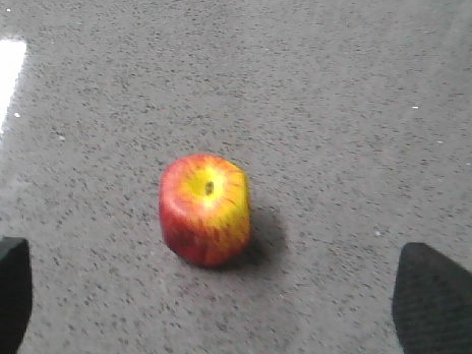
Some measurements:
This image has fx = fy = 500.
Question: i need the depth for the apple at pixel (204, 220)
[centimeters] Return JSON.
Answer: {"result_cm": 32.2}

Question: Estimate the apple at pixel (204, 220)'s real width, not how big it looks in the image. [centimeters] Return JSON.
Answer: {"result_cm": 5.9}

